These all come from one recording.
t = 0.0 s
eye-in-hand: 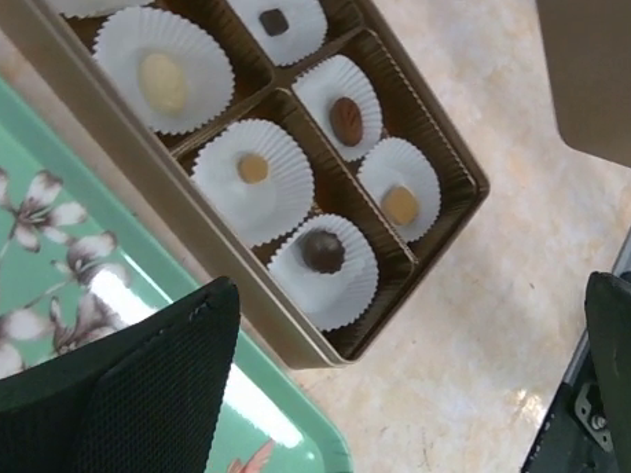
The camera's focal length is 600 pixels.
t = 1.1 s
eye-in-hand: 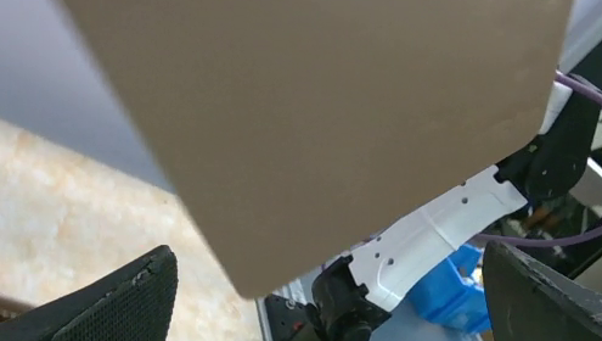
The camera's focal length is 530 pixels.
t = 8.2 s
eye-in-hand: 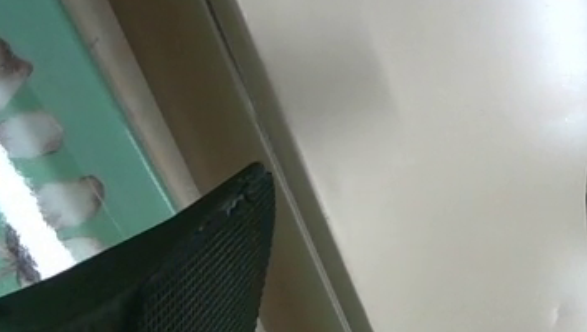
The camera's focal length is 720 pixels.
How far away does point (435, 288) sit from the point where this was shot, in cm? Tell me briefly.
It's roughly 20.3 cm from the lens.
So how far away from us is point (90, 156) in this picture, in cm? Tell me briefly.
22.2 cm from the camera.
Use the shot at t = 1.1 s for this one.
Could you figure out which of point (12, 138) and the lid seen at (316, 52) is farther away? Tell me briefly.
Point (12, 138) is farther.
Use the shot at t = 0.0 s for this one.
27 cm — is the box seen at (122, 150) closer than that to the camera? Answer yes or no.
no
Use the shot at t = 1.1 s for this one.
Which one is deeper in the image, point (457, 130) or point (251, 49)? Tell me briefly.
Point (457, 130) is the more distant one.
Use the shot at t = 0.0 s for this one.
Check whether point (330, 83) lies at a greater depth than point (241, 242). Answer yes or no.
yes
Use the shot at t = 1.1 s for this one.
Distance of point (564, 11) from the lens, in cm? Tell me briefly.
Close to 24.4 cm.
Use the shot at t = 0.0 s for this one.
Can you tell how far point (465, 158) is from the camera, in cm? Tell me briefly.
45.2 cm.
